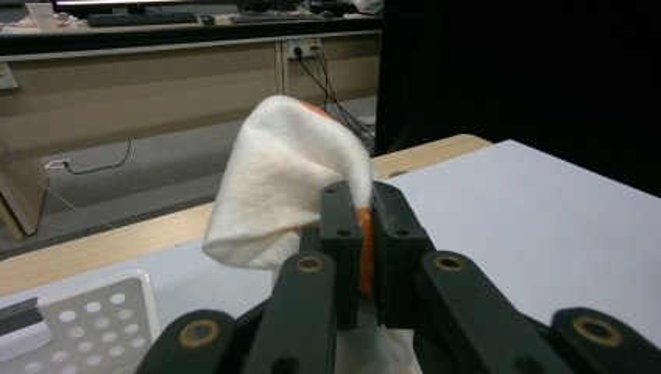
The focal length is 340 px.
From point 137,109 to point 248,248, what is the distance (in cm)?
162.7

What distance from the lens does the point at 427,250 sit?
3.14 inches

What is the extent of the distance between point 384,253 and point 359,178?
0.041 metres

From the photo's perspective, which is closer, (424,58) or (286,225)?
(286,225)

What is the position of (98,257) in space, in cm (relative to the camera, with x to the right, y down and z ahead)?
(-27.8, 8.5, 40.3)

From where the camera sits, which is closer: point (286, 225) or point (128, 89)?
point (286, 225)

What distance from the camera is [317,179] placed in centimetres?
12.1

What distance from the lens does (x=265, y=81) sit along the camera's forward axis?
169.7cm

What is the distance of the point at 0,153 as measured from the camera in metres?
1.340

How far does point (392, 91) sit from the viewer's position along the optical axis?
1.515 meters

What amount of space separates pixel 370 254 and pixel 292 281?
33mm

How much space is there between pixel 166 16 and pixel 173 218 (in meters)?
1.508

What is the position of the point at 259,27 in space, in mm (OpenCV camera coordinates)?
(-313, -707, 1485)

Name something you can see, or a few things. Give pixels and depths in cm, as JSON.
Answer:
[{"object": "cloth", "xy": [284, 187], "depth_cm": 11.9}]

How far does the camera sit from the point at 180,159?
7.013 feet

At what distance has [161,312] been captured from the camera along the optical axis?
1.015 feet

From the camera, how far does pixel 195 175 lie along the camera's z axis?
197.7cm

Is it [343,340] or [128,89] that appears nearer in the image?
[343,340]
